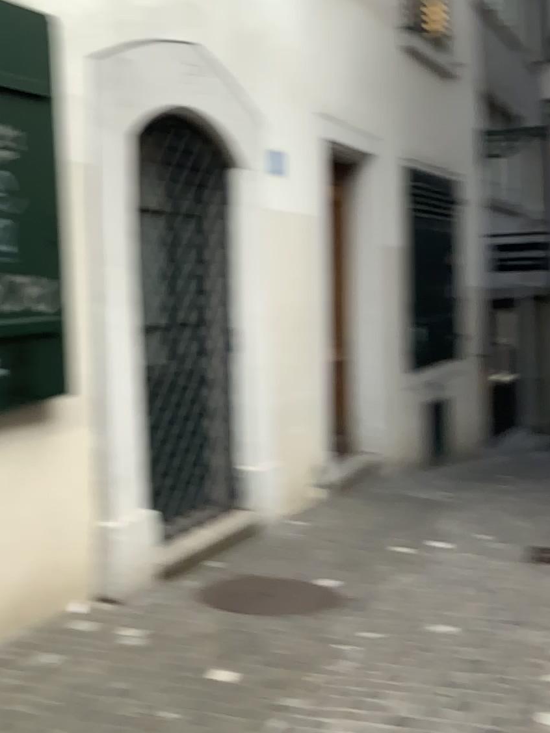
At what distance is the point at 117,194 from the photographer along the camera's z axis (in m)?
4.94

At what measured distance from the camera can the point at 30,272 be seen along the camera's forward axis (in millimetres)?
4369

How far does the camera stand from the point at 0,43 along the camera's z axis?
13.4 feet

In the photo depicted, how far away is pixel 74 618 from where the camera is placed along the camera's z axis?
458cm

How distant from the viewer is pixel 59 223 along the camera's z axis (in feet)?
15.6

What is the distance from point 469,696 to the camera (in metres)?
3.70

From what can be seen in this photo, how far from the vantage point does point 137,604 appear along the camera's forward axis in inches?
191

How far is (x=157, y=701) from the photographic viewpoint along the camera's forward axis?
3643 millimetres

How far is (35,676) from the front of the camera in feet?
12.7

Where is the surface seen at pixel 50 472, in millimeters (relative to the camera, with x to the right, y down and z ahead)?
(-997, 467, 4638)
